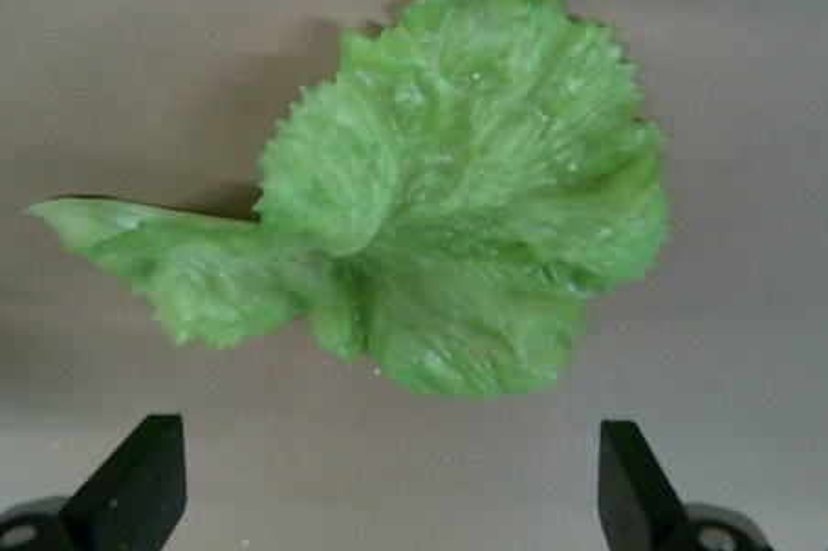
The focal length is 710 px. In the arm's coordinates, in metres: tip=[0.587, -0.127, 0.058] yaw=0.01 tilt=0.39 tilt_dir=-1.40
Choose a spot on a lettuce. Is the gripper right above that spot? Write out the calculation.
Lettuce: pixel (458, 194)
Where the gripper would land: (394, 317)
Gap right in the picture: about 0.019 m
Gap up in the picture: about 0.036 m
Picture right, in the arm's axes = (cos(yaw), sin(yaw)) = (cos(0.01), sin(0.01)) = (1.000, 0.010)
Picture up, in the arm's axes = (-sin(yaw), cos(yaw)) = (-0.010, 1.000)
Move = gap right * picture right + gap up * picture up = 0.019 * (1.000, 0.010) + 0.036 * (-0.010, 1.000) = (0.019, 0.036) m
Target = tip + move = (0.587, -0.127) + (0.019, 0.036) = (0.606, -0.091) m
Length of the move = sqrt(0.019^2 + 0.036^2) = 0.041 m
Lined up (within 0.02 m)? 0.041 >= 0.02, so no
